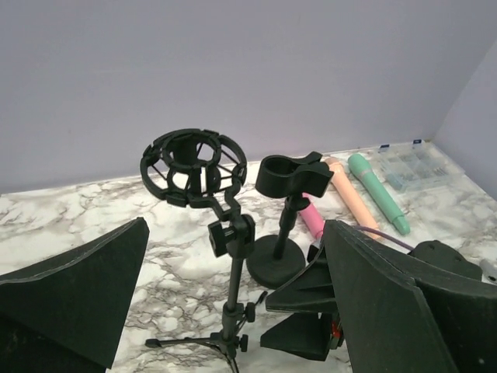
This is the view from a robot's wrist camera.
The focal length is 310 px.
How far must the jaws travel forward to reach the level of the tripod stand at (178, 148)? Measure in mm.
Roughly 133 mm
Need the left-right offset of the tripod stand at (178, 148) wrt the fingertips. Measure in mm.
Left: 61 mm
